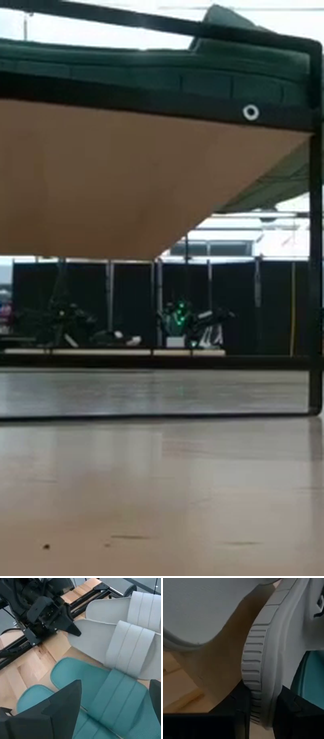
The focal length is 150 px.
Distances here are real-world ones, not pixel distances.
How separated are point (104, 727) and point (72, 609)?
57.3 centimetres

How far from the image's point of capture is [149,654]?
27.1 cm

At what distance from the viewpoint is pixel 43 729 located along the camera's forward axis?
2.08 inches

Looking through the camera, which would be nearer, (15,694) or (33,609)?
(33,609)

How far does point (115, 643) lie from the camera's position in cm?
28.2

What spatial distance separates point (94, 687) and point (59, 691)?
0.730 ft

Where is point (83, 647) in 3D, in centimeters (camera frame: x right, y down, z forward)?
(0.8, -2.8, 36.6)

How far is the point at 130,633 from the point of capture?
0.887ft

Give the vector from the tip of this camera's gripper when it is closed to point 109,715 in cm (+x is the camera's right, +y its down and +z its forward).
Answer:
(2.1, 7.7, 13.1)

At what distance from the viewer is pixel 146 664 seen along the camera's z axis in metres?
0.276

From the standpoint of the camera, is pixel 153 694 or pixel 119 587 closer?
pixel 153 694

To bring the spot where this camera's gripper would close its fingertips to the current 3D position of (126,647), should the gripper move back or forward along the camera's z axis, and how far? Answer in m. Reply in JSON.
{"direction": "forward", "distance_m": 0.166}

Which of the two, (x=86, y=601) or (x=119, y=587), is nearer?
(x=86, y=601)

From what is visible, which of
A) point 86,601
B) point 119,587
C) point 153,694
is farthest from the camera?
point 119,587

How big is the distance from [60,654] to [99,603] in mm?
271

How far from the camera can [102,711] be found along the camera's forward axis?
0.793ft

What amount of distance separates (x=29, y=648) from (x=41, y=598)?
0.392 meters

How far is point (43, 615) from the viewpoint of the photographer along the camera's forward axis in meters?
0.313

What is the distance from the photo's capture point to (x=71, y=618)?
0.380 meters

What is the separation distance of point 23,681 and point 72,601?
0.438 meters

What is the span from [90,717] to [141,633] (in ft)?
0.591

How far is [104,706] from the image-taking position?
0.804ft

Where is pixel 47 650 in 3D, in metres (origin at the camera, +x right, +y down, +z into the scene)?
(-0.132, -0.032, 0.618)

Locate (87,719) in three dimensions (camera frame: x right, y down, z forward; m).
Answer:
(0.012, 0.105, 0.251)

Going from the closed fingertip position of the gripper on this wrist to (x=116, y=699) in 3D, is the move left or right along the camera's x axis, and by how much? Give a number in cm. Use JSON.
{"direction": "right", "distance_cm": 3.6}

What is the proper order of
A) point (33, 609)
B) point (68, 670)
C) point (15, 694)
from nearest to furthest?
point (33, 609), point (68, 670), point (15, 694)

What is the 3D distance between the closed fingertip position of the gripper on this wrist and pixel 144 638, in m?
0.185
